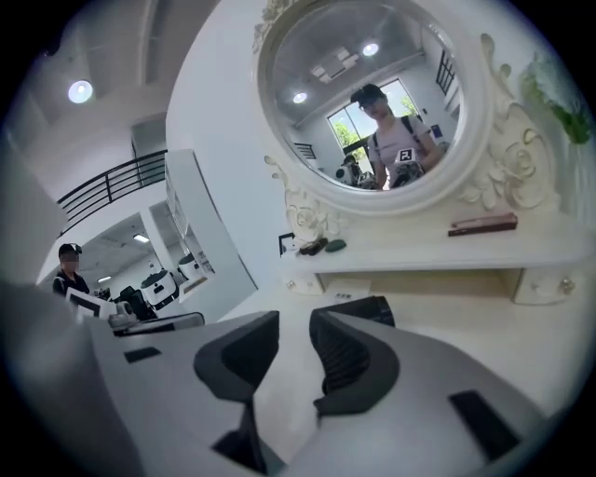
Q1. Where along the depth axis is the point at (363, 220), counting from the camera in centimetres? Just the number.
A1. 30.9

Q2. nearer the camera? the point at (423, 313) or the point at (394, 246)
A2. point at (423, 313)

Q3. What's the distance to the point at (216, 292) from the camera position in centimetres? Just the number.
A3. 103.5

Q4. How much distance separates the camera from the point at (348, 187) in centimetres? Just the number.
A4. 30.7

Q5. i need the depth for the point at (280, 147)
(Unit: centimetres) Just the number.
A5. 34.6

Q6. Tell me if the point at (291, 193) is nearer to the camera than 30 centimetres.
A6. No.

